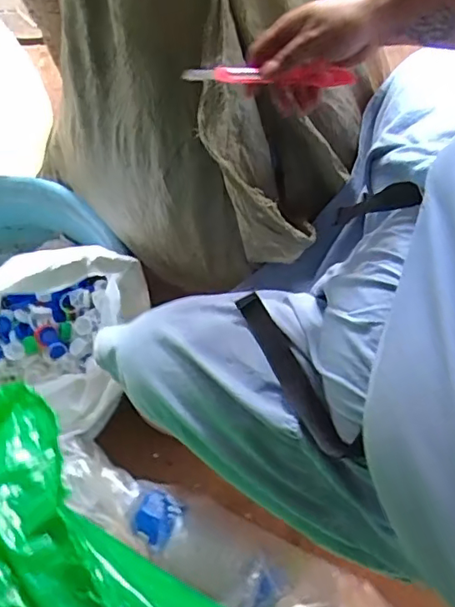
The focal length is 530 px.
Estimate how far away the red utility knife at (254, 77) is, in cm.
47.2
